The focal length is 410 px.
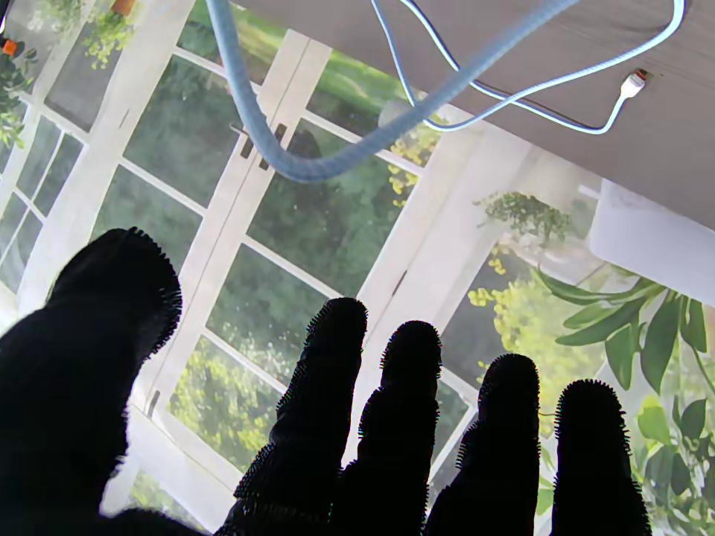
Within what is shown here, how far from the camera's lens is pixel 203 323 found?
26.62 inches

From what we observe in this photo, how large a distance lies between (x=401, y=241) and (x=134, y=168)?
50.2 cm

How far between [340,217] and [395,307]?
0.152 metres

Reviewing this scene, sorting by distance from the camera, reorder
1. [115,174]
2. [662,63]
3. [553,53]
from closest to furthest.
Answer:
[662,63], [553,53], [115,174]

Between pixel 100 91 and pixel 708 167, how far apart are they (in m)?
0.900

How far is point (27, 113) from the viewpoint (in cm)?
83.2

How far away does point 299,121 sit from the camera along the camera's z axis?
621mm

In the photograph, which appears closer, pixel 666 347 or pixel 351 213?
pixel 666 347

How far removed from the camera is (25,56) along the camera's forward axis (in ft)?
2.736

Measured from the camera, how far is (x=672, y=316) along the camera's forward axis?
431 millimetres

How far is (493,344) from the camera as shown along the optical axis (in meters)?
0.512

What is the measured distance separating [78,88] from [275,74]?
1.390 ft

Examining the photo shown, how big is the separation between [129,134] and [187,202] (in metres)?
0.179

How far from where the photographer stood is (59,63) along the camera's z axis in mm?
800

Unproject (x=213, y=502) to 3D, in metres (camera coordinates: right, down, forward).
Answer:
(-0.242, 0.395, 0.675)

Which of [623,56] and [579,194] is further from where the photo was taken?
[579,194]

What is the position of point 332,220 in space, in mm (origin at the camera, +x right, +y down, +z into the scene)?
(-36, -68, 602)

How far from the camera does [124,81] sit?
2.431 ft

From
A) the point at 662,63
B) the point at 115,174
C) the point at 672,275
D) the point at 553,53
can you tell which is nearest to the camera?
the point at 662,63

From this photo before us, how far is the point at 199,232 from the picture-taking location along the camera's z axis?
2.238ft

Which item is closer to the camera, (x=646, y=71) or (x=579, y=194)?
(x=646, y=71)

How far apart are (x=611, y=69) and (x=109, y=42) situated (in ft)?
2.726

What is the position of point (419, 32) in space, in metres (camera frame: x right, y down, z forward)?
(0.056, -0.211, 0.373)
